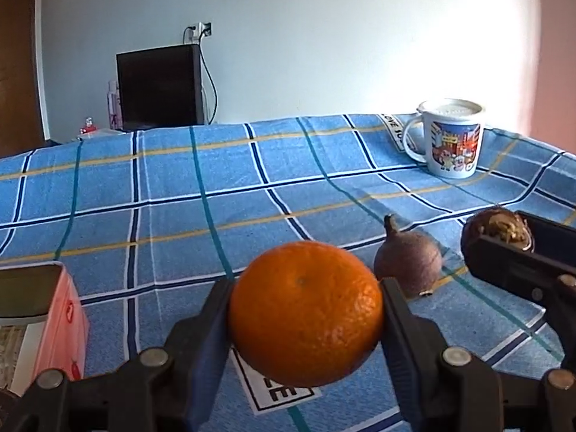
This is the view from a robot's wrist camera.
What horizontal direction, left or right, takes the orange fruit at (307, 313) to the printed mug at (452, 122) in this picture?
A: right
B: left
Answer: A
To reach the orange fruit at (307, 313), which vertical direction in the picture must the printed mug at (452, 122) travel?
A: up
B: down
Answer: B
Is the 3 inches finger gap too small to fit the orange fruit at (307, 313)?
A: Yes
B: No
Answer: B
